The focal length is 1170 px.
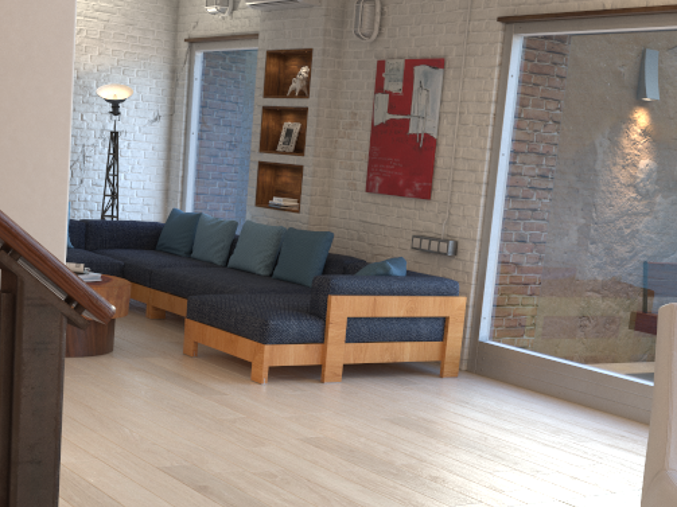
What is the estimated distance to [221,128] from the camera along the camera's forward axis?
1088 cm

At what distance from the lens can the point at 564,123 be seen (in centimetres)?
738

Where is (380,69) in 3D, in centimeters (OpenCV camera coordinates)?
(30, -132, 872)

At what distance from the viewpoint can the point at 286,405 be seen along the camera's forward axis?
6.31 metres

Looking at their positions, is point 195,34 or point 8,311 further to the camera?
point 195,34

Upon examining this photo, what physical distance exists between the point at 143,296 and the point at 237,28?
2.71 metres

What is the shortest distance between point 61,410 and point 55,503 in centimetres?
17

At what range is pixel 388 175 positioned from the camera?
28.2 ft

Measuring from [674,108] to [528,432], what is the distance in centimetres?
202

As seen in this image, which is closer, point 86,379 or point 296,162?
point 86,379

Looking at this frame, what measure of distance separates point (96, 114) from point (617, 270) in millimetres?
5783

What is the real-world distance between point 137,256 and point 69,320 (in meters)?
7.66

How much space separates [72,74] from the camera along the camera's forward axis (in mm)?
3012

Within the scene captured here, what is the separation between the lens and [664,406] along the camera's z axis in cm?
353

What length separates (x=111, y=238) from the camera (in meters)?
10.1

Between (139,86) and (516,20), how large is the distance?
473 centimetres

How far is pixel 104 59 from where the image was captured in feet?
36.2

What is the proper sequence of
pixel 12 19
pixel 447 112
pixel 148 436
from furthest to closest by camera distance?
pixel 447 112 > pixel 148 436 > pixel 12 19

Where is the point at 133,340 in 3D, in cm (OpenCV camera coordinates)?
(-140, 60, 798)

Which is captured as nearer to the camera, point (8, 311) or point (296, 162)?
point (8, 311)

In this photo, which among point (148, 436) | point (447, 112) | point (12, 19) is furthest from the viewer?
point (447, 112)

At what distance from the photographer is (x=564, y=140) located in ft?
24.2

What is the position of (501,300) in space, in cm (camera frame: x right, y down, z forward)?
(107, 32, 777)
